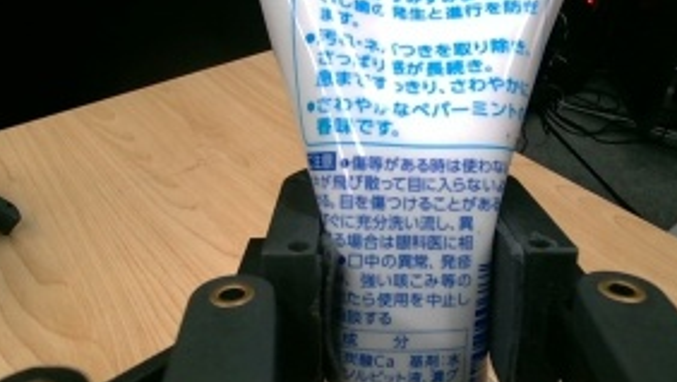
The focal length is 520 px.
Q1. What's the depth to the white tube at pixel (423, 111)?
A1. 7.6 cm

Q2. How far back is the spot at pixel (116, 78) relative to the spot at pixel (313, 306), as seen by the camera?
A2. 75.7 cm

Q3. What is the distance between the camera and the spot at pixel (656, 164)?
A3. 153.7 cm

Q4. what depth is the spot at pixel (18, 171) at
A4. 42.5 cm

Q5. What's farther from the viewpoint: the spot at pixel (140, 150) or the spot at pixel (200, 325)?
A5. the spot at pixel (140, 150)

Q6. Estimate the real-world distance between the white tube at pixel (423, 111) and the spot at pixel (18, 171).
A6. 44.1 cm

Q7. From where this photo was taken, how far away is the spot at pixel (555, 68)?
A7. 180.8 cm

